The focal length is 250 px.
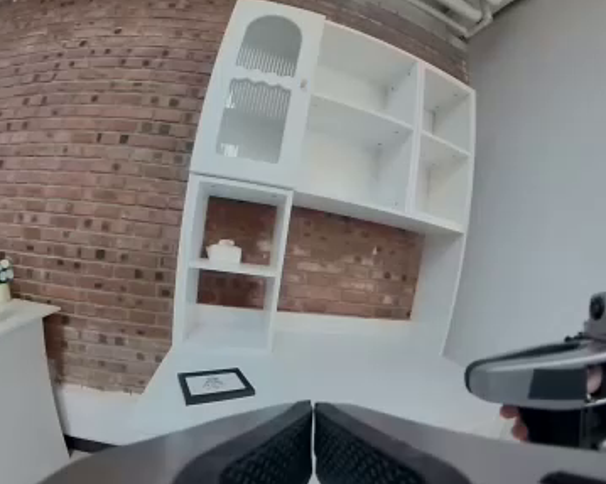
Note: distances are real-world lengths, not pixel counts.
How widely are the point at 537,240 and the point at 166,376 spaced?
1384 mm

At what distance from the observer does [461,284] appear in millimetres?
1185

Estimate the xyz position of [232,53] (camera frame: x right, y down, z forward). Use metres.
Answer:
(-0.218, -0.590, 0.699)

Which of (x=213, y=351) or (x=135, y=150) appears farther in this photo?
(x=135, y=150)

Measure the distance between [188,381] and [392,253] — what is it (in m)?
1.04

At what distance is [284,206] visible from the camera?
2.522ft

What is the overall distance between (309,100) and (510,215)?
1.00 m

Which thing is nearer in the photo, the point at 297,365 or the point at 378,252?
the point at 297,365

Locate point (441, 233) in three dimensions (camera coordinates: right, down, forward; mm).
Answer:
(589, -47, 1012)

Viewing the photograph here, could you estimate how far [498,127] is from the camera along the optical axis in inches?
43.07

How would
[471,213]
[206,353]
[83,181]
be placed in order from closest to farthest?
[206,353] → [83,181] → [471,213]

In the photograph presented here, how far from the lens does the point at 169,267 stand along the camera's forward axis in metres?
0.95

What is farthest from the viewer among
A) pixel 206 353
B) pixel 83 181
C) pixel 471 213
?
pixel 471 213

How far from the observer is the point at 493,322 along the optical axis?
956mm

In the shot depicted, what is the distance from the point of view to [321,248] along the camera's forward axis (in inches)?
43.83

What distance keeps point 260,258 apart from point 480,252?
105.4 cm

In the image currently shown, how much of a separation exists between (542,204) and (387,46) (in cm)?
89.9

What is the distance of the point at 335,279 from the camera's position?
44.60 inches

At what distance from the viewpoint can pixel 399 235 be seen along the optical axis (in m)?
1.22

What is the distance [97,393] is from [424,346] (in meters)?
1.50

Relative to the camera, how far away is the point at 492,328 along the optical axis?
0.96 m

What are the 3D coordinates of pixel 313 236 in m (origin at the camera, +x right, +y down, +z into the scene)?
(0.043, -0.023, 1.103)
